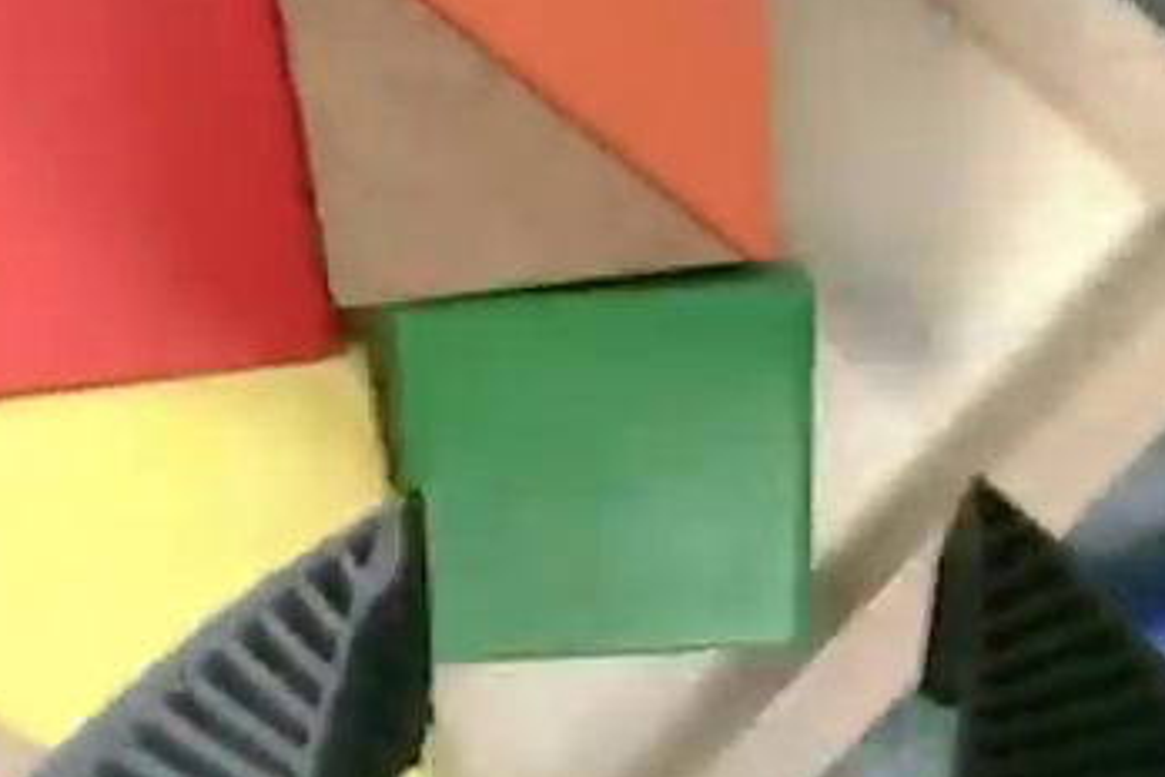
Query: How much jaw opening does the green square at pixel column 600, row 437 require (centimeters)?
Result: 3.3 centimeters
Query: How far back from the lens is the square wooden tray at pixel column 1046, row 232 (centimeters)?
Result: I'd estimate 12.3 centimeters.
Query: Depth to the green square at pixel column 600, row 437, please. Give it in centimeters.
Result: I'd say 12.1 centimeters.
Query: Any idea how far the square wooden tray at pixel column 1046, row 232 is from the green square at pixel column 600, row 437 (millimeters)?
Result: They're about 39 millimeters apart.
